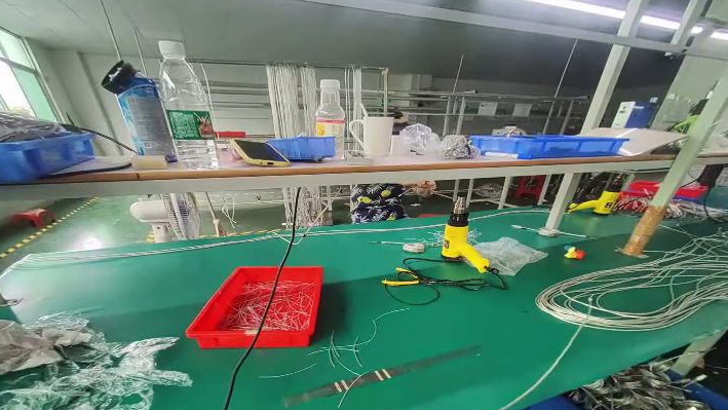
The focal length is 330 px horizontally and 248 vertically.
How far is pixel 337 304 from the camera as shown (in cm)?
79.1

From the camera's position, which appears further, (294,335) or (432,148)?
(432,148)

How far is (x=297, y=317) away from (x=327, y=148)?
502mm

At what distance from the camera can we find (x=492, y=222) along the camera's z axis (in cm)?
156.6

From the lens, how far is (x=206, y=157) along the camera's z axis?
22.33 inches

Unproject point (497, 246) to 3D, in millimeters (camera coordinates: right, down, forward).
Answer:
(503, 213, 1251)

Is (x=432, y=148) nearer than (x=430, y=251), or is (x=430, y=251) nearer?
(x=432, y=148)

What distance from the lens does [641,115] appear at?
399.5cm

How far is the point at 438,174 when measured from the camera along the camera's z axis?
173.3cm

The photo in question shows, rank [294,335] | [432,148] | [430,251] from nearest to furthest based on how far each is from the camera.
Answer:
[294,335], [432,148], [430,251]

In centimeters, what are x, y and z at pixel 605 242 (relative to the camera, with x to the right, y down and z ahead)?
(99.9, 21.1, 138.1)

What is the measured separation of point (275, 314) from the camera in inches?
29.23

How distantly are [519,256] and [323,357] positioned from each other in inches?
34.15

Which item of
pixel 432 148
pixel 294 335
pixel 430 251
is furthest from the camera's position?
pixel 430 251

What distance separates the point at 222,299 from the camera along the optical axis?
74.0 centimetres

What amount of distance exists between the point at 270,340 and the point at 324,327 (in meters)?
0.131

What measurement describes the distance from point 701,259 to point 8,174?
1.876m

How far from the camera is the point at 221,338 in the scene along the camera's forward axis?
1.954ft

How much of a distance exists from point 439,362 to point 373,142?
71.5 cm

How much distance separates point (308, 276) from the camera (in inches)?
35.35

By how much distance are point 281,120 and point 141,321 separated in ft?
6.521

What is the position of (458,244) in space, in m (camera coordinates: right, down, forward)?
(0.316, 0.182, 1.114)
